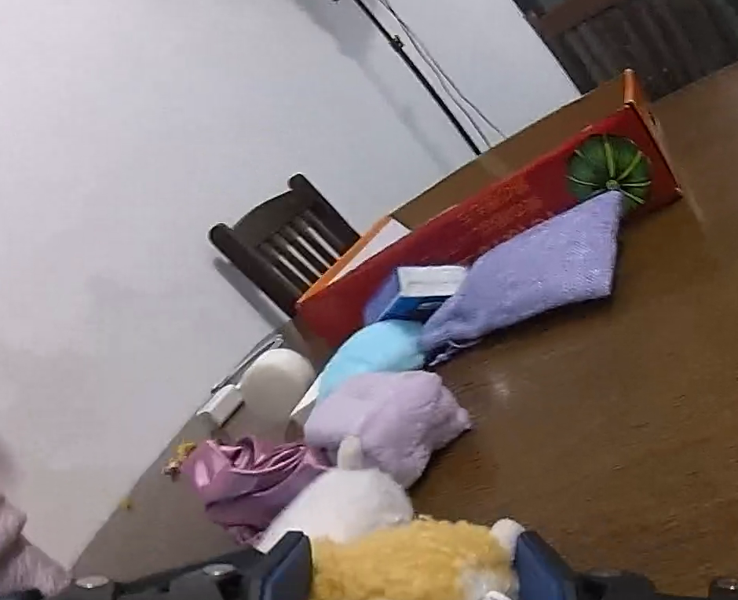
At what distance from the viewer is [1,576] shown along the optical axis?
0.52 meters

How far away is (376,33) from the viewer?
6.529 feet

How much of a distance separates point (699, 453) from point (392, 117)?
6.759 feet

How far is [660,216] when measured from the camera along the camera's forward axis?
335 mm

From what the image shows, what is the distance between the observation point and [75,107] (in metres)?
1.05

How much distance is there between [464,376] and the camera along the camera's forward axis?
1.085 ft

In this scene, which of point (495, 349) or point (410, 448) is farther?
point (495, 349)

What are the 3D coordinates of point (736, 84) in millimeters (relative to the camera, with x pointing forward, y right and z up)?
(490, 368, 244)

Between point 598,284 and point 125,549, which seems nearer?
point 598,284

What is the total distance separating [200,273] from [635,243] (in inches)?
36.55

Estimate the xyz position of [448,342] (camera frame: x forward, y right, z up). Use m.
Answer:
(0.365, 0.050, -0.027)

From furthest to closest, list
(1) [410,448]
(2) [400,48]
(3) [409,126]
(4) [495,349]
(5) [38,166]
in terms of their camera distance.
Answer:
1. (3) [409,126]
2. (2) [400,48]
3. (5) [38,166]
4. (4) [495,349]
5. (1) [410,448]

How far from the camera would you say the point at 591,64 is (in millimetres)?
1256

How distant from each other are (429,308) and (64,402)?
663mm

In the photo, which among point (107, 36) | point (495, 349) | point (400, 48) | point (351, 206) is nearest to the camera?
point (495, 349)

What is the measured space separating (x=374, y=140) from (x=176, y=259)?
100.2 centimetres

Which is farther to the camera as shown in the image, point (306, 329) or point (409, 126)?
point (409, 126)

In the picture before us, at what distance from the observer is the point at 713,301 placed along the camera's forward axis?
22.0cm

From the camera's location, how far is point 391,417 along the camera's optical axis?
0.843 feet

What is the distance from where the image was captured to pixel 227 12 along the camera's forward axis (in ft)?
5.31

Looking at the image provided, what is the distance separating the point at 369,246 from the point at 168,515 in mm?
346

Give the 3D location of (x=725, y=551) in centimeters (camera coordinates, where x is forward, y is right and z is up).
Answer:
(11.9, 9.2, -6.1)

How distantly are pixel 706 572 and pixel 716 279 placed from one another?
0.16m
